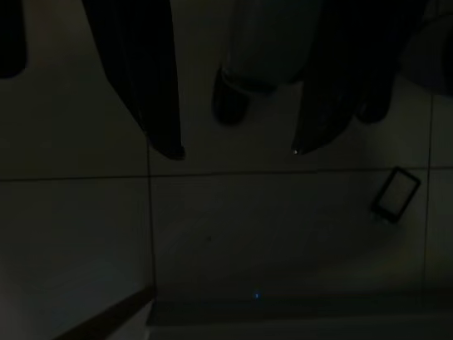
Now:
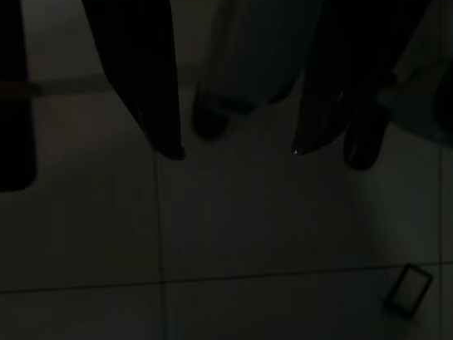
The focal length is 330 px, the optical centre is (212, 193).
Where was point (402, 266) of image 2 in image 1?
[390, 169]
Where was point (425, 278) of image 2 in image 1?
[413, 183]
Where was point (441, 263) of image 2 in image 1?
[429, 168]
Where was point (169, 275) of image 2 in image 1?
[156, 168]
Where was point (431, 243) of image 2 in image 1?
[420, 146]
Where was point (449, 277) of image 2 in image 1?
[436, 182]
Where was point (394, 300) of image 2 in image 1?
[380, 203]
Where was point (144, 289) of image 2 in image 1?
[131, 182]
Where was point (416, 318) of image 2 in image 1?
[401, 223]
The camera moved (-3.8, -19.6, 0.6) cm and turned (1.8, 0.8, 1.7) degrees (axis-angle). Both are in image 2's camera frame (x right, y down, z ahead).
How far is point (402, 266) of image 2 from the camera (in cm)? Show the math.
In image 1: (390, 169)
Lens distortion: small
Without the rotation = (390, 169) rotated by (-1.8, -0.8, -1.7) degrees = (383, 174)
Disparity in y = 174 − 266 = -92 px
Pixels from centre = 174 − 193 = -19 px
Depth = (focal length × move down − pixels from centre × move ahead) / disparity = (330 × (-19.6) − (-19) × 0.6) / (-92) = (-6468 − (-11.4)) / (-92) = -6456.6 / (-92) = 70.2 cm
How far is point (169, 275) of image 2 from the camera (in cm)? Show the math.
In image 1: (156, 168)
Lens distortion: small
Without the rotation = (156, 168) rotated by (-1.8, -0.8, -1.7) degrees = (151, 180)
Disparity in y = 180 − 275 = -95 px
Pixels from centre = 180 − 193 = -13 px
Depth = (focal length × move down − pixels from centre × move ahead) / disparity = (330 × (-19.6) − (-13) × 0.6) / (-95) = (-6468 − (-7.8)) / (-95) = -6460.2 / (-95) = 68.0 cm
